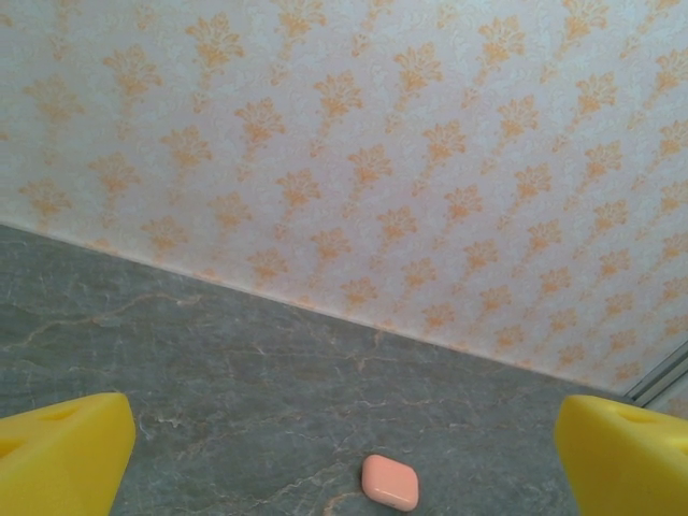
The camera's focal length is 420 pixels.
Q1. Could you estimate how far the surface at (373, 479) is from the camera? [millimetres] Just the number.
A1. 410

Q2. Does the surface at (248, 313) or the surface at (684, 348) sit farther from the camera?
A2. surface at (684, 348)

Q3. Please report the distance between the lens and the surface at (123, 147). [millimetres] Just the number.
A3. 494

